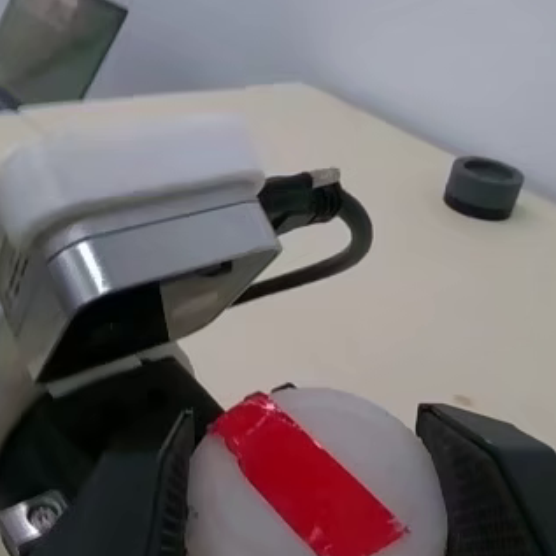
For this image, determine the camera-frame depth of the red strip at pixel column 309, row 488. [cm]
9.2 cm
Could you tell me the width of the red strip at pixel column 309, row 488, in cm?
1.1 cm
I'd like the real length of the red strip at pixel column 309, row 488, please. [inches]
1.2 in
